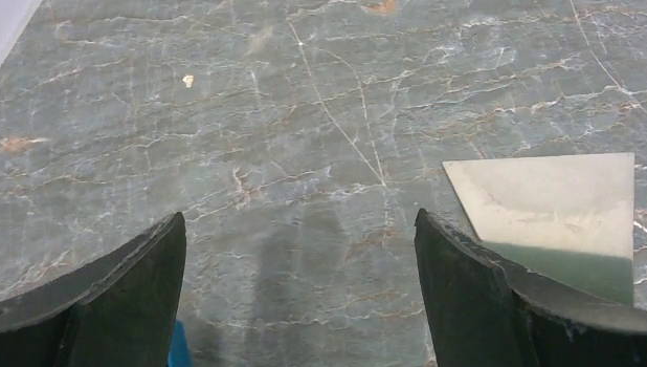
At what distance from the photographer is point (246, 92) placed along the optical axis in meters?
0.257

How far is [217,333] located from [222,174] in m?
0.079

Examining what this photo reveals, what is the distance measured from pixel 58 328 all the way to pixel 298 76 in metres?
0.207

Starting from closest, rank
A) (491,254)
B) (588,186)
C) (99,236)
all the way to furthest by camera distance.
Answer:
(491,254) < (588,186) < (99,236)

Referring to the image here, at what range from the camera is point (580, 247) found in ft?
0.626

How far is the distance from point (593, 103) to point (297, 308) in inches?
6.72

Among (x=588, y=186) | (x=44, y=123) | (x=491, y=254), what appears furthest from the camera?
(x=44, y=123)

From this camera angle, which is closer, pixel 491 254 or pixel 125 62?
pixel 491 254

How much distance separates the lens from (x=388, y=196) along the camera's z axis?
0.214 meters

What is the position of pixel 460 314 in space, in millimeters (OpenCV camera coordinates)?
(32, 31, 110)

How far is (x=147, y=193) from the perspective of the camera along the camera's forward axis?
0.236 metres

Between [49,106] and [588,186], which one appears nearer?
[588,186]

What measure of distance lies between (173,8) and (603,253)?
286 millimetres

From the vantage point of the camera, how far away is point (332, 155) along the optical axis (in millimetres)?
229

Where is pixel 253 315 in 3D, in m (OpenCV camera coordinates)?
(-0.031, 0.057, 0.198)

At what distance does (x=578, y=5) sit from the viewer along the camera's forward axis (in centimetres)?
24.9

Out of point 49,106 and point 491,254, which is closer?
point 491,254

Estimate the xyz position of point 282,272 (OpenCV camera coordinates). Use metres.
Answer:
(-0.019, 0.040, 0.206)

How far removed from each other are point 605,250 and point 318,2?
0.207m

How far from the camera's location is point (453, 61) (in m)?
0.245

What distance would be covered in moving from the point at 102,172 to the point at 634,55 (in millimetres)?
286

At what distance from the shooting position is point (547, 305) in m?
0.079

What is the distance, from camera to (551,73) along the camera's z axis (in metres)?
0.232
